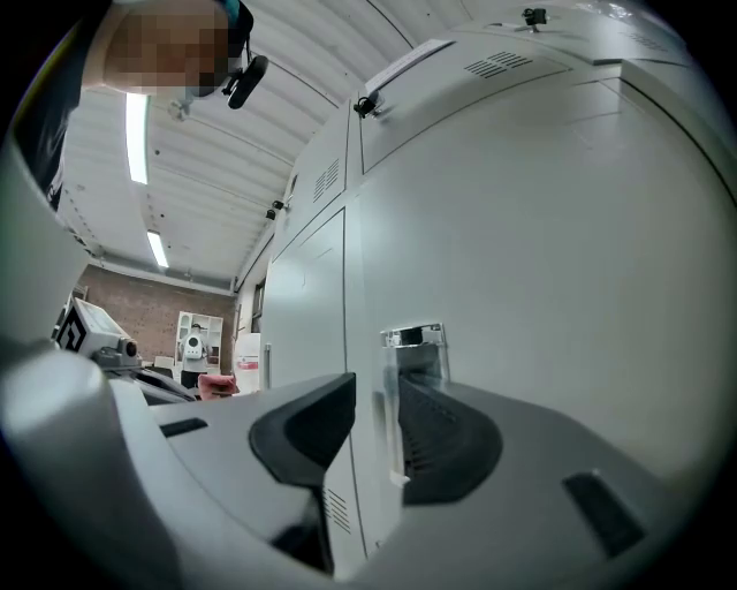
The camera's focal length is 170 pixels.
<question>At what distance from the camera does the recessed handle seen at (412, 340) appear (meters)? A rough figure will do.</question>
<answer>0.10 meters</answer>
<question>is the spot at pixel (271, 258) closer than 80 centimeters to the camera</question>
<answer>Yes</answer>
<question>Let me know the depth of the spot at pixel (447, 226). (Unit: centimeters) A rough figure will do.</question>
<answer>10 centimeters</answer>
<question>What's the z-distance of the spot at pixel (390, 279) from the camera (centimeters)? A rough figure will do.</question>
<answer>13 centimeters</answer>
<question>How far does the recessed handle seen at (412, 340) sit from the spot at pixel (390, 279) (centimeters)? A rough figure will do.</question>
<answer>5 centimeters</answer>
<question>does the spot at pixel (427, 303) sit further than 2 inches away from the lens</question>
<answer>Yes</answer>
